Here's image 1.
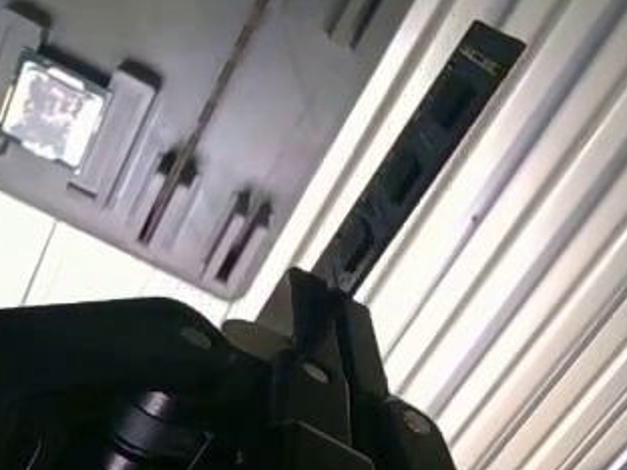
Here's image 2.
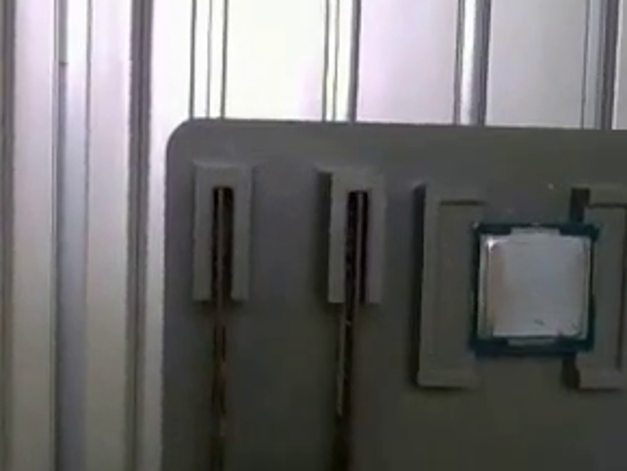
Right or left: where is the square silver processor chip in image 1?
left
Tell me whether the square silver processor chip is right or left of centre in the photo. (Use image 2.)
right
